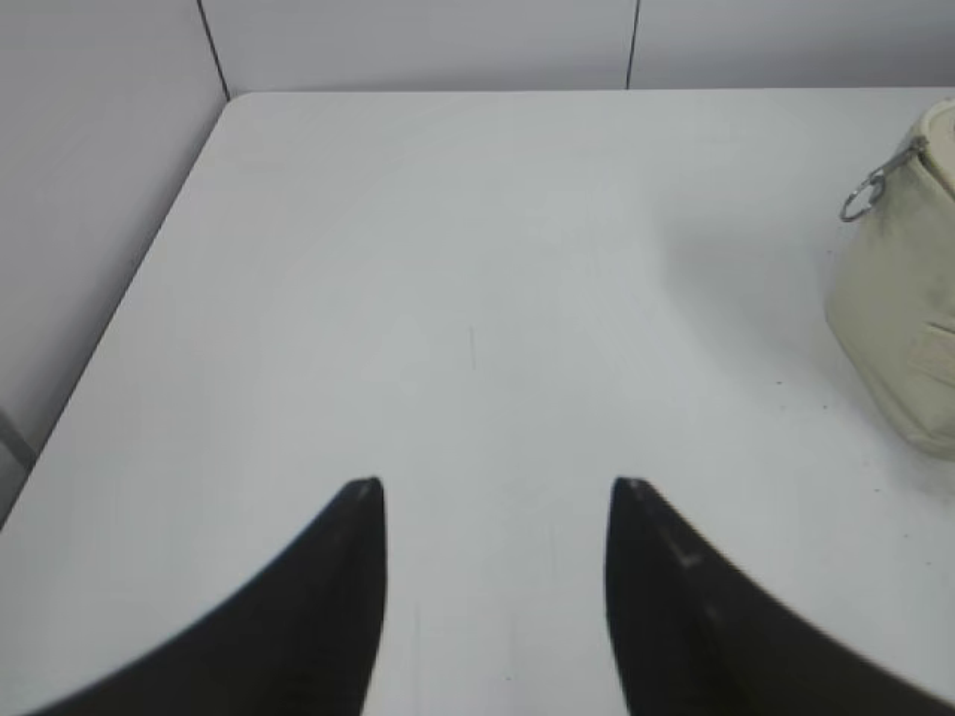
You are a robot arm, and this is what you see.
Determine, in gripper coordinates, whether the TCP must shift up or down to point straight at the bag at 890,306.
down
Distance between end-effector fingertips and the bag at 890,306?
36.5 cm
